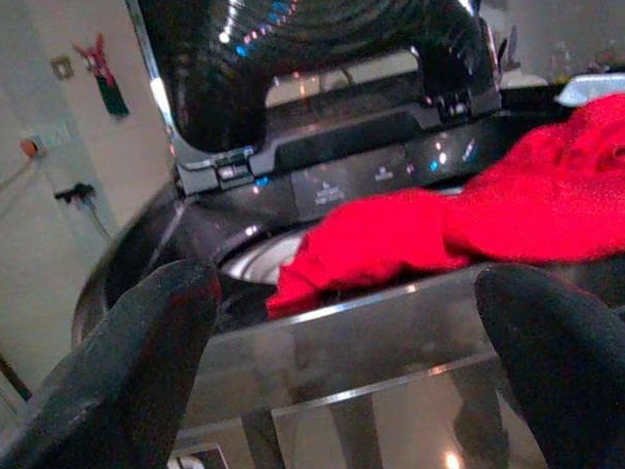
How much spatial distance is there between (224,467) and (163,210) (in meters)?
0.32

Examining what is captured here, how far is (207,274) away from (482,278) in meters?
0.07

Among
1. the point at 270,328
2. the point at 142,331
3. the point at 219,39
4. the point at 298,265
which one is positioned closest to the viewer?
the point at 142,331

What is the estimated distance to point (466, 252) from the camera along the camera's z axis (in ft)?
0.71

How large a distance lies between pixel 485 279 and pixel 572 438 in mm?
37

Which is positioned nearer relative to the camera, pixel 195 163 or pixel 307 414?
pixel 307 414

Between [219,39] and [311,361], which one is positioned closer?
[311,361]

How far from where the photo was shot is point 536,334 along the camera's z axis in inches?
3.11

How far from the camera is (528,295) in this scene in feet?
0.27

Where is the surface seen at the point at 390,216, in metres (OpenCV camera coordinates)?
(0.044, -0.011, 0.235)

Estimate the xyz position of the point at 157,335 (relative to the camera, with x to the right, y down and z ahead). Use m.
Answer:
(-0.026, 0.017, 0.070)

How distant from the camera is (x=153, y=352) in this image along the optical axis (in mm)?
68

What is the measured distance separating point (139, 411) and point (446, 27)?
2.003ft

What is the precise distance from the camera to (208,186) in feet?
1.92

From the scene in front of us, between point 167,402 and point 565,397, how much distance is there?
7.1 cm

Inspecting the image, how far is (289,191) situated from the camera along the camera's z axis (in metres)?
0.62

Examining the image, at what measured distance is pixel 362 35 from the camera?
20.71 inches

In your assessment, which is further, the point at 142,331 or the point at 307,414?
the point at 307,414

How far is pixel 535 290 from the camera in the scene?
80mm

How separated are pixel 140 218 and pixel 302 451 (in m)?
0.29

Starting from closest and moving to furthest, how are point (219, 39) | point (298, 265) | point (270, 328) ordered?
1. point (270, 328)
2. point (298, 265)
3. point (219, 39)

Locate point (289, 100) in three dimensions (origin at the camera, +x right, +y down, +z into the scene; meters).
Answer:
(-0.031, -0.188, 0.579)

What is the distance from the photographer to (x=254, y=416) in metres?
0.22
